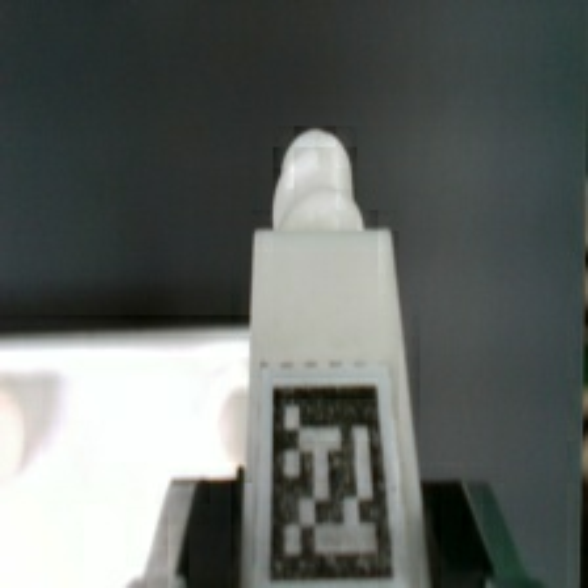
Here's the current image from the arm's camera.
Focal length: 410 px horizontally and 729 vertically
Operator: Estimate the camera's range to the spot at pixel column 174, row 129. Answer in a sentence.
Robot: From the viewpoint of this photo, the spot at pixel column 174, row 129 is 21 cm away.
Operator: What's the depth to the spot at pixel column 297, row 93? Answer in a sentence.
Robot: The estimated depth of the spot at pixel column 297, row 93 from the camera is 22 cm.
Operator: For this image, determine the depth of the spot at pixel column 321, row 111. Answer in a sentence.
Robot: The range from the camera to the spot at pixel column 321, row 111 is 22 cm.
Operator: i need the depth for the spot at pixel column 108, row 116
Answer in a sentence.
Robot: The spot at pixel column 108, row 116 appears at a camera distance of 20 cm.
Operator: How long would a straight line from the spot at pixel column 321, row 111 to the spot at pixel column 108, row 116 be? Answer in a sentence.
Robot: Between the spot at pixel column 321, row 111 and the spot at pixel column 108, row 116, the distance is 11 cm.
